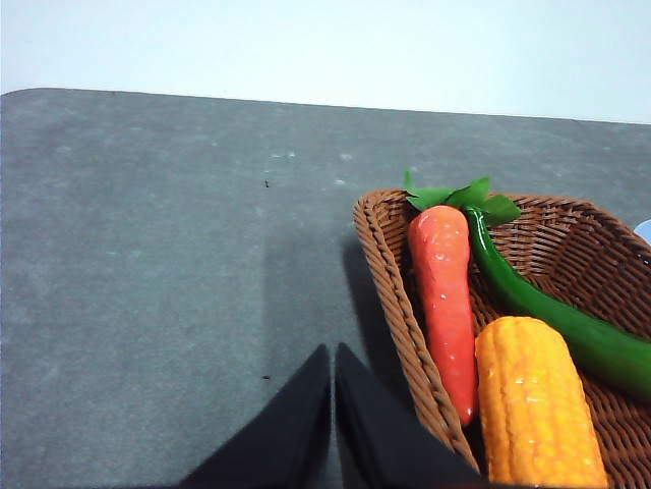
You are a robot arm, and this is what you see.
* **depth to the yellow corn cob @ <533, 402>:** 20 centimetres
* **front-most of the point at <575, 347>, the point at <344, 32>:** the point at <575, 347>
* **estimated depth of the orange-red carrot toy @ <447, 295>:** 27 centimetres
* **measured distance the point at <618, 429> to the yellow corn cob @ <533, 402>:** 9 centimetres
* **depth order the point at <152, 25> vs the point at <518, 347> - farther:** the point at <152, 25>
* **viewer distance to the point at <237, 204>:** 44 centimetres
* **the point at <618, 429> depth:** 25 centimetres
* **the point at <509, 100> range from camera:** 77 centimetres
